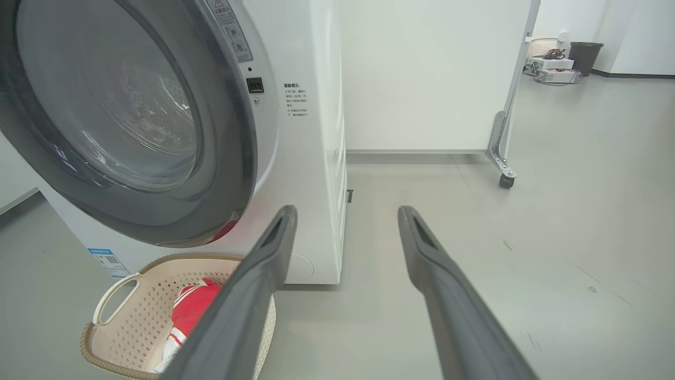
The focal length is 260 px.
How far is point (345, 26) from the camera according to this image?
800mm

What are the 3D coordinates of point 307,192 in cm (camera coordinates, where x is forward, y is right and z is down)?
(42.7, -4.4, 1.0)

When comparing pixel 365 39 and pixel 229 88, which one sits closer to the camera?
pixel 229 88

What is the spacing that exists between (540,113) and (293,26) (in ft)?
5.671

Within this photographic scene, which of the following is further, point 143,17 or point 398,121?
point 398,121

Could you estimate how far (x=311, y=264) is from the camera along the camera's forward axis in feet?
1.727

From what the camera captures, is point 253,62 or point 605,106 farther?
point 605,106

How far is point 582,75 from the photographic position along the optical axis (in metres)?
2.175

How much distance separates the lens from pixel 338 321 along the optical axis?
1.728 ft

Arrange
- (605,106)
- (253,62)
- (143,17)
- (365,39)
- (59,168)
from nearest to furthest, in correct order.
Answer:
(143,17) < (253,62) < (59,168) < (365,39) < (605,106)

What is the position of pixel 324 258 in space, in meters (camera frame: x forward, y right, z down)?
(0.516, -0.021, 0.141)

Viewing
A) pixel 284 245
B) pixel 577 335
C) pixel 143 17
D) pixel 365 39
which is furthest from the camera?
pixel 365 39

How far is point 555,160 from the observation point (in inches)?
40.28

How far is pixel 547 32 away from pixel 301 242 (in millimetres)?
2994

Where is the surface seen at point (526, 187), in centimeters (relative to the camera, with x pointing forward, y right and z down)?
(88.4, 66.6, 0.3)

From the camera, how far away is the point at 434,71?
0.838 meters

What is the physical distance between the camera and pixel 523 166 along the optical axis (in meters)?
0.999

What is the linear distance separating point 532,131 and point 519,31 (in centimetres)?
72.0

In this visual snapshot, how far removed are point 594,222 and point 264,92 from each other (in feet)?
3.128

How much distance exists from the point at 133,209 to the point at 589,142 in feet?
5.532

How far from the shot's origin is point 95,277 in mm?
654

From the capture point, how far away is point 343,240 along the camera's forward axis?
2.159ft

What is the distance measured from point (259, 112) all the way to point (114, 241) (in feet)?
1.461
